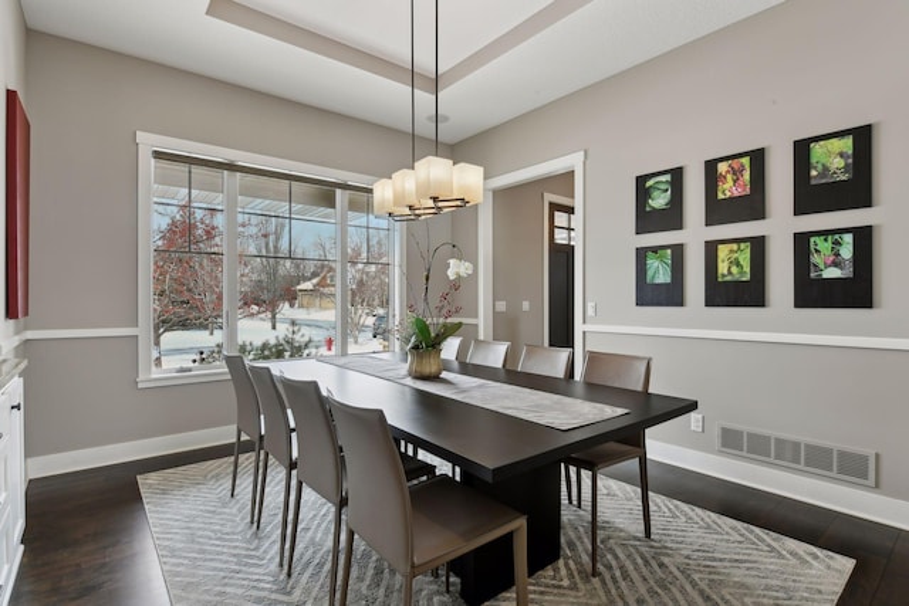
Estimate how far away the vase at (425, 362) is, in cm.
261.1
